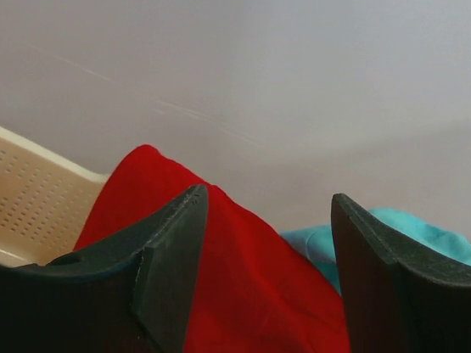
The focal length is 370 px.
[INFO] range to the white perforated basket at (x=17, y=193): 13.8 inches.
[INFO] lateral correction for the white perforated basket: 9.7 inches left.
